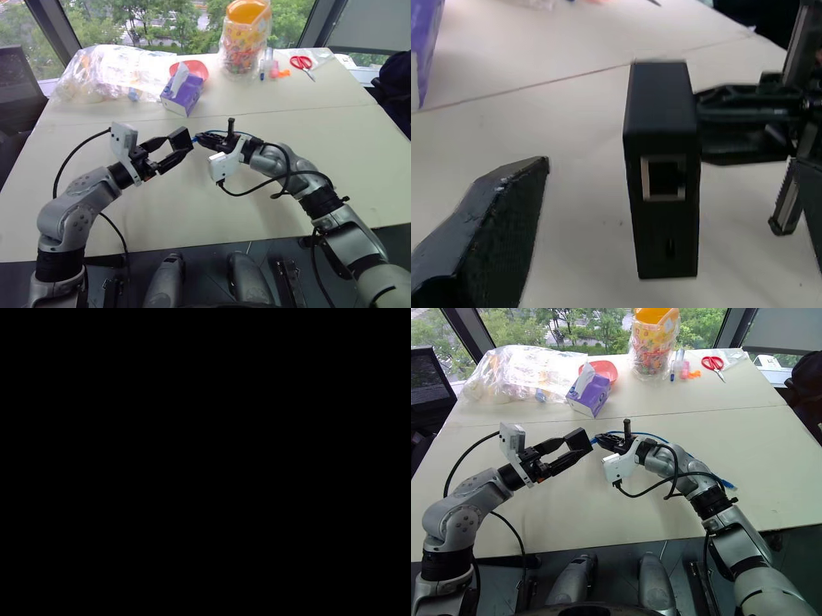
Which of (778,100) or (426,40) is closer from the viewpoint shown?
(778,100)

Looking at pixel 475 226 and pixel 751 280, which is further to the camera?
pixel 751 280

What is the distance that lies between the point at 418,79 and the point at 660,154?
0.21 meters

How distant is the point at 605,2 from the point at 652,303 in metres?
0.47

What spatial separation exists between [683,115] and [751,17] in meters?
0.73

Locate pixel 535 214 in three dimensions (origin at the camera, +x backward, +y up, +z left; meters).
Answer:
(-0.092, -0.015, 0.020)

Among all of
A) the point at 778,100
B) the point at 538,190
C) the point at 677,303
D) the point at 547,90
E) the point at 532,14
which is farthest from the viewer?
the point at 532,14

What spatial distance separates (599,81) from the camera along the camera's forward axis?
374 millimetres

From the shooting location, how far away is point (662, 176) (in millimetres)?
106

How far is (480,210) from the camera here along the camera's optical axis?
0.07 meters

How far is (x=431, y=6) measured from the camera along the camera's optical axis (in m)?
0.24

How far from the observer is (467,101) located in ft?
0.97

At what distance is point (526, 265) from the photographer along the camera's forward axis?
0.09 m

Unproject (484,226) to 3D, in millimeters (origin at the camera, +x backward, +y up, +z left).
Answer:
(-65, -13, 23)

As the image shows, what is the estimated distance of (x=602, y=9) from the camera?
1.739 ft

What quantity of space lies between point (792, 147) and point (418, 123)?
0.789 feet

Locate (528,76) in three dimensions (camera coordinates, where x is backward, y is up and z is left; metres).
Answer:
(-0.345, 0.073, 0.082)

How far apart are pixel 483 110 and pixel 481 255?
9.71 inches

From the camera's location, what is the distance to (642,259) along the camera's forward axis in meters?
0.13

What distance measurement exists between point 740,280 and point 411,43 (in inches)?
9.90

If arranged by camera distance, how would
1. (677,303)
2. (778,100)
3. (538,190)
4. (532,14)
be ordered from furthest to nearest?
1. (532,14)
2. (677,303)
3. (778,100)
4. (538,190)

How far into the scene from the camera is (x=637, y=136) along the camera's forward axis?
0.328ft

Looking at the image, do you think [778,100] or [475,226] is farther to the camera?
[778,100]
